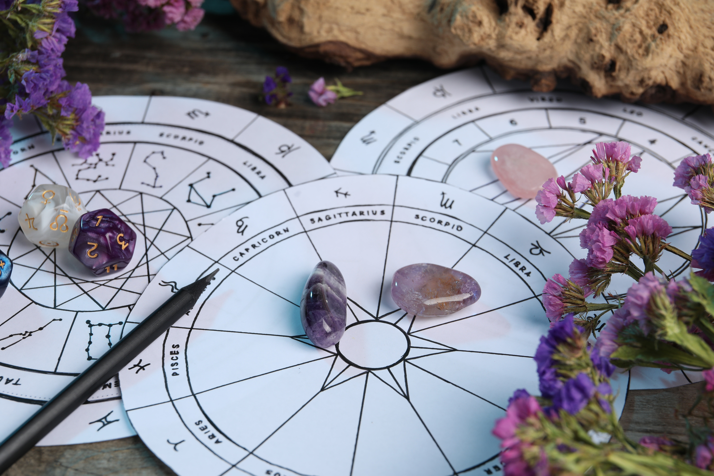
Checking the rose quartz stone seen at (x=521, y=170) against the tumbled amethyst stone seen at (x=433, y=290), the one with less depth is the tumbled amethyst stone.
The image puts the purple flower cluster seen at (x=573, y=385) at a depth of 19.0 cm.
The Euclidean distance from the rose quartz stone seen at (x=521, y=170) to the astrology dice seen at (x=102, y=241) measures 14.1 cm.
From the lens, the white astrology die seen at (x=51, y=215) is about 25.9 cm away.
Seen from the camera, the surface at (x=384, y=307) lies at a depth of 25.1 cm.
